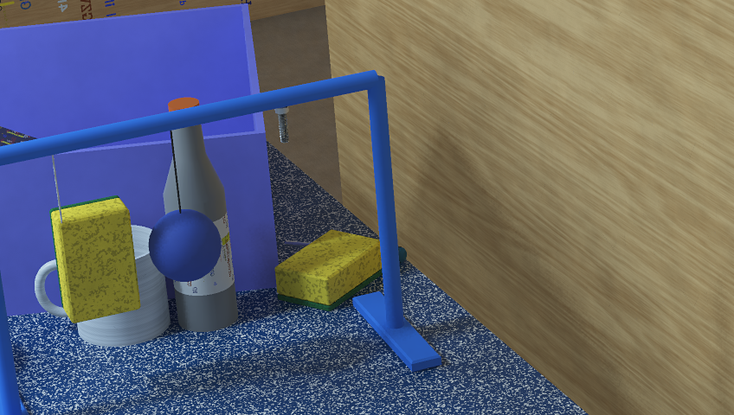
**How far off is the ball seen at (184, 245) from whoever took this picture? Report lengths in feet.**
~7.3 ft.

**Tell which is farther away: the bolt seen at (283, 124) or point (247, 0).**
Point (247, 0).

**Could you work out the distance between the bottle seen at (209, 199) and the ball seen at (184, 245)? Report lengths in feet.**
~0.5 ft.

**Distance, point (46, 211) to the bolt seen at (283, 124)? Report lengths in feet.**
~1.0 ft.

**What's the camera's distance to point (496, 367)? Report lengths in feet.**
~7.6 ft.

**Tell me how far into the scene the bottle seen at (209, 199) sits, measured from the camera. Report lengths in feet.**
~7.8 ft.

